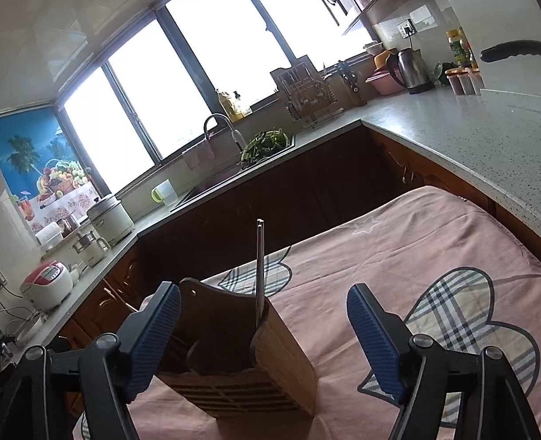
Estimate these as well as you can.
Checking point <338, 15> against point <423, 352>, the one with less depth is point <423, 352>.
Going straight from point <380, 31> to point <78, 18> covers 2.07 m.
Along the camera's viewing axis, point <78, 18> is 1.09 m out.
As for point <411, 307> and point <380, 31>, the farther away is point <380, 31>.
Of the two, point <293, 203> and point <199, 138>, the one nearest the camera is point <293, 203>.
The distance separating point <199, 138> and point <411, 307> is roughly 1.96 m.
